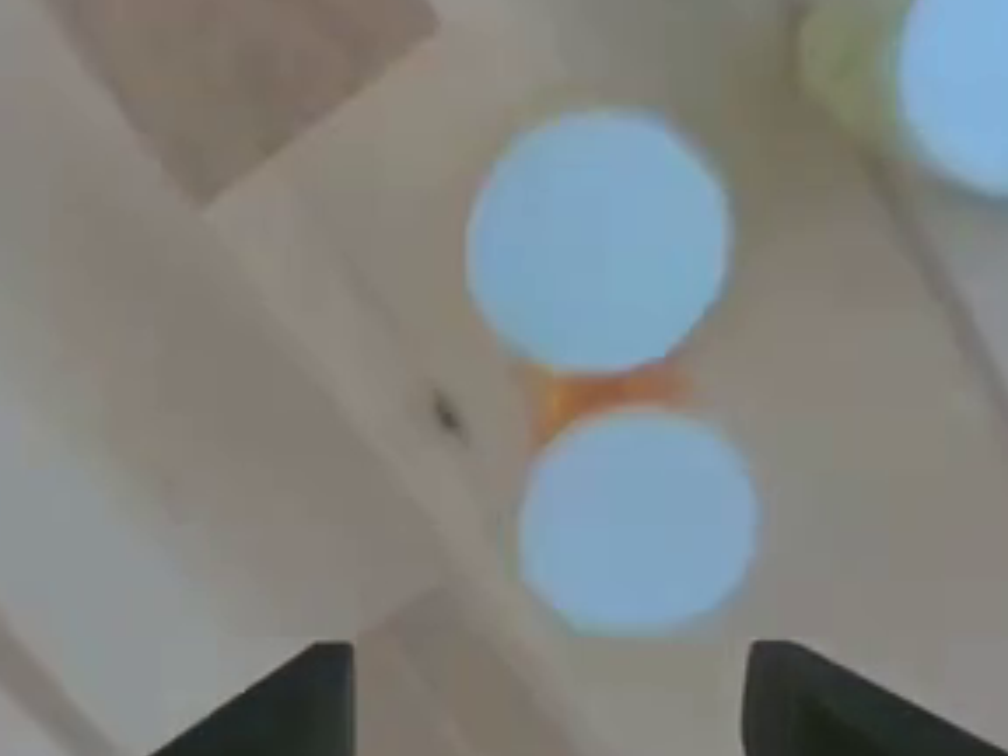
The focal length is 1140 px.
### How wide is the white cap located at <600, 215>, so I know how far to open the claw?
0.026 m

